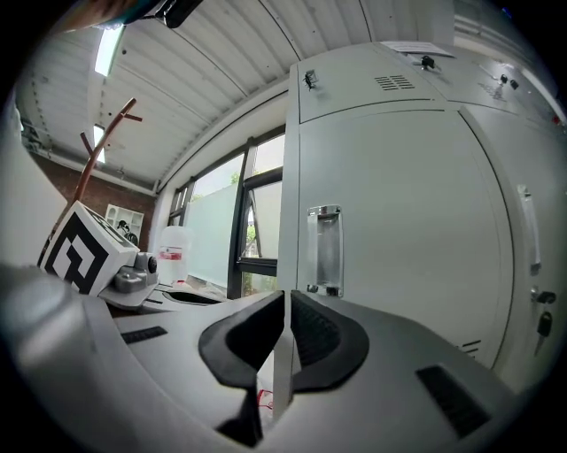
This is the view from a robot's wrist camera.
**Question:** Need depth of the spot at pixel [361, 145] from the camera.
A: 15.3 cm
B: 27.7 cm
C: 50.2 cm
D: 8.4 cm
**Answer:** A: 15.3 cm

**Question:** I want to know how far the spot at pixel [376, 302] is from the camera.
A: 23.8 cm
B: 5.1 cm
C: 11.0 cm
D: 51.3 cm
**Answer:** C: 11.0 cm

**Question:** what is distance of the spot at pixel [215, 207] to the camera
A: 514.7 cm
B: 356.7 cm
C: 171.2 cm
D: 247.1 cm
**Answer:** C: 171.2 cm

**Question:** Check: the spot at pixel [258, 231] nearer than 300 cm to camera?
A: Yes
B: No
**Answer:** A: Yes

